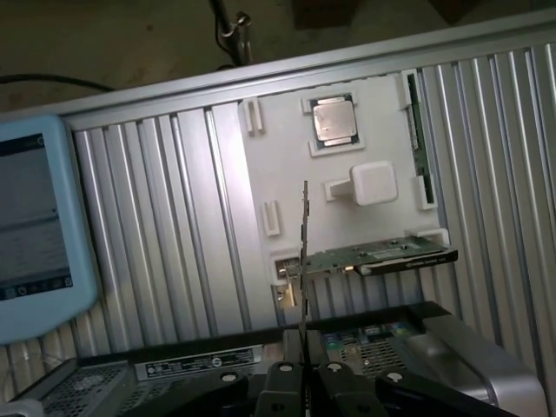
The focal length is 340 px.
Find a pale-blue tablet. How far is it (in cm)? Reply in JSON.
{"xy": [47, 255], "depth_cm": 35.5}
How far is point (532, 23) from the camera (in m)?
0.371
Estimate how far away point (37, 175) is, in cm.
35.4
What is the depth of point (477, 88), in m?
0.375
